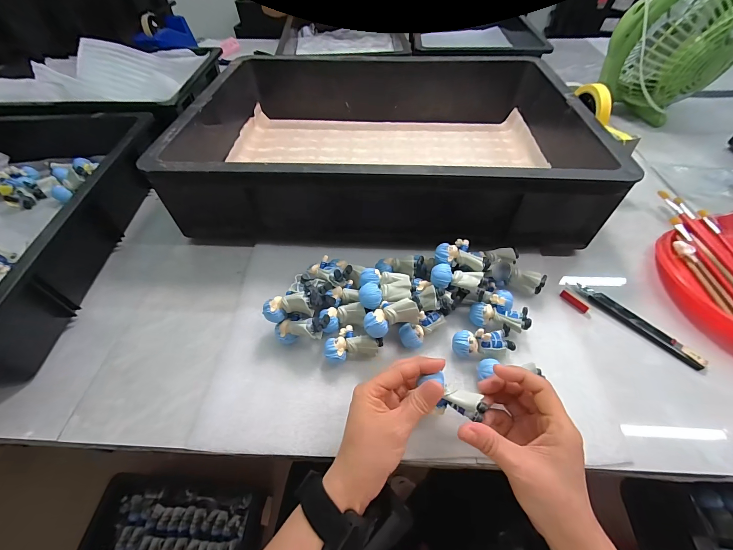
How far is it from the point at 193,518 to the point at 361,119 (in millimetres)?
1065

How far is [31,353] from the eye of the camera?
33.0 centimetres

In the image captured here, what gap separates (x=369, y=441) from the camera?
240 mm

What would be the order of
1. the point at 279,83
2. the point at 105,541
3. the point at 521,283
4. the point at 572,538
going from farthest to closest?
the point at 105,541 → the point at 279,83 → the point at 521,283 → the point at 572,538

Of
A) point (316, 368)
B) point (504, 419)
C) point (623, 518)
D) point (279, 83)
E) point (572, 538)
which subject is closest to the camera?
point (572, 538)

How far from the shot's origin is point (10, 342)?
0.303 m

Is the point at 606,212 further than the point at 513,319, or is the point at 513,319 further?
the point at 606,212

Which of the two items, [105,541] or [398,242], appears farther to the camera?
[105,541]

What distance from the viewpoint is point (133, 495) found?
83.1 cm

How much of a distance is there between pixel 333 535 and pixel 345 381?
0.418ft

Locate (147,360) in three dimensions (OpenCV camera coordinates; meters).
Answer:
(-0.250, 0.098, 0.355)

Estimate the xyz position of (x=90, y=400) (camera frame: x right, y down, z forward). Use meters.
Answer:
(-0.288, 0.132, 0.325)

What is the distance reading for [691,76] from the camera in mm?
565

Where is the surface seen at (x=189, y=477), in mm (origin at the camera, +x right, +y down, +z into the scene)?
(-484, 554, 850)

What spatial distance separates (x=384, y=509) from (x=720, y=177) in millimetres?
691

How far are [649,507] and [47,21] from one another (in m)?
1.458

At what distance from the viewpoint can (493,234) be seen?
0.422 metres

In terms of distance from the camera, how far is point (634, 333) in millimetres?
357

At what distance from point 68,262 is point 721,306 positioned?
776 mm

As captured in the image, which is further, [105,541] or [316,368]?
[105,541]

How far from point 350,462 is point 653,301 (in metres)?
0.416

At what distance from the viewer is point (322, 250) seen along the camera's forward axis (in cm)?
48.2

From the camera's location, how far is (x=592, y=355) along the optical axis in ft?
1.139
